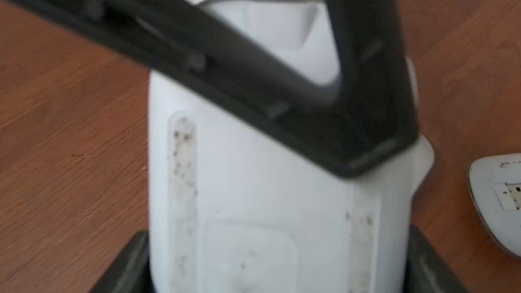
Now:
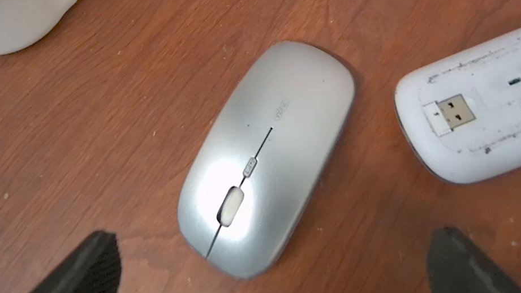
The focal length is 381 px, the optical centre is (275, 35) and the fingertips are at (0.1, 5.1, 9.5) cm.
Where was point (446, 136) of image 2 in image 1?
[511, 212]
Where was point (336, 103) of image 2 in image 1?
[417, 168]
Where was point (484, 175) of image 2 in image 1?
out of view
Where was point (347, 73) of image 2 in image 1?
[429, 147]
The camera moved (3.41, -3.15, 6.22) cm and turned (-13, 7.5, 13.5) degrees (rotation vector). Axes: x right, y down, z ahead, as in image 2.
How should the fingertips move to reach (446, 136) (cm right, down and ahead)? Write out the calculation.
In image 1: (511, 212)
Lens distortion: small, but non-square pixels can throw off triangulation
Depth by eye ≈ 17.0 cm
Right of the camera ≈ 7.7 cm
Down from the camera ≈ 4.2 cm
Offset = (right, down, depth) - fingertips = (7.7, 4.2, 17.0) - (0.1, 5.1, 9.5) = (7.6, -0.9, 7.5) cm
Between the fingers? no
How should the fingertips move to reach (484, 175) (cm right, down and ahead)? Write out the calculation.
In image 1: out of view, so can't triangulate
Depth by eye ≈ 16.9 cm
Right of the camera ≈ 9.3 cm
Down from the camera ≈ 5.8 cm
Offset = (right, down, depth) - fingertips = (9.3, 5.8, 16.9) - (0.1, 5.1, 9.5) = (9.2, 0.7, 7.4) cm
Between the fingers? no
